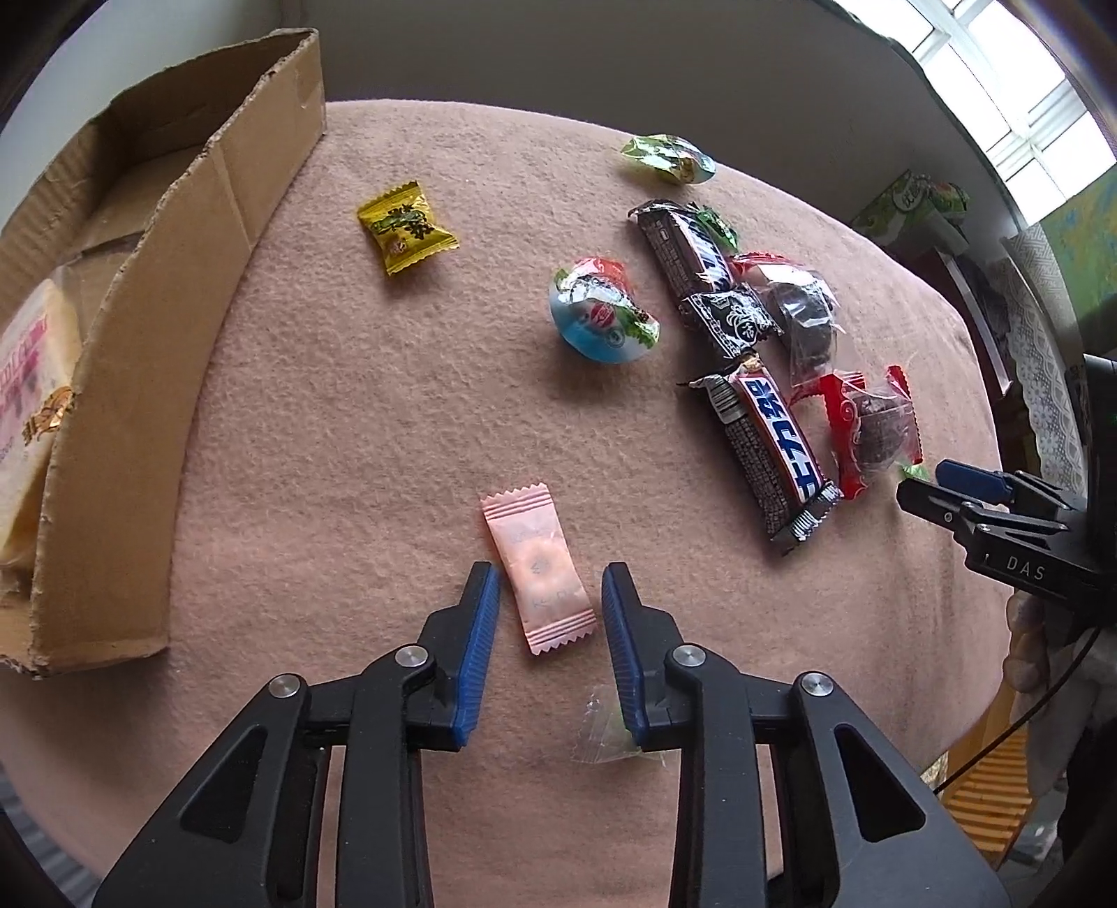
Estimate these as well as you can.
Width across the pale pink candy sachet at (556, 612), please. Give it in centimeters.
For the pale pink candy sachet at (556, 612), the width is 2.0 cm.

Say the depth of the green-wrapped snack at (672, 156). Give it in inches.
The green-wrapped snack at (672, 156) lies at roughly 6.9 in from the camera.

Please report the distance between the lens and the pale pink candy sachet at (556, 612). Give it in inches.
Along the camera's viewing axis, the pale pink candy sachet at (556, 612) is 4.8 in out.

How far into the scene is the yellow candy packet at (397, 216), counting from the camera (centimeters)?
The camera sees the yellow candy packet at (397, 216) at a depth of 13.8 cm.

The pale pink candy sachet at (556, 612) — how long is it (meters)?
The maximum extent of the pale pink candy sachet at (556, 612) is roughly 0.049 m.

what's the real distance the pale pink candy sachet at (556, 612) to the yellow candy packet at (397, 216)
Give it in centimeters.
The Euclidean distance from the pale pink candy sachet at (556, 612) to the yellow candy packet at (397, 216) measures 15.3 cm.

